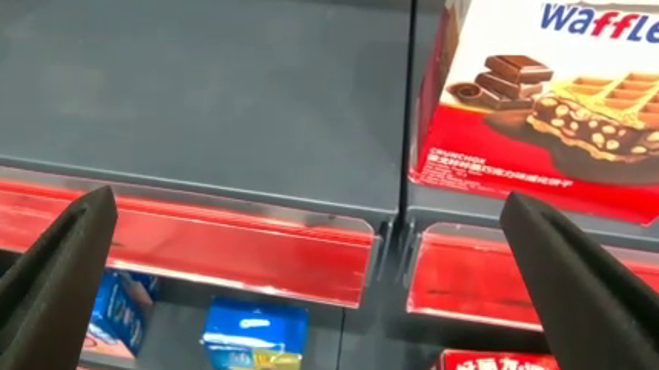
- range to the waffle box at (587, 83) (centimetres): 16.4
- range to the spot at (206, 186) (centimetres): 21.8
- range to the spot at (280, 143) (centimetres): 23.3
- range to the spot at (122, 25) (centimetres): 27.5
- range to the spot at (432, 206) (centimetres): 21.6
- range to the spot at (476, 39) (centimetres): 15.8
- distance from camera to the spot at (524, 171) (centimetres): 20.2
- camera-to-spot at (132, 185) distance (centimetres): 21.9
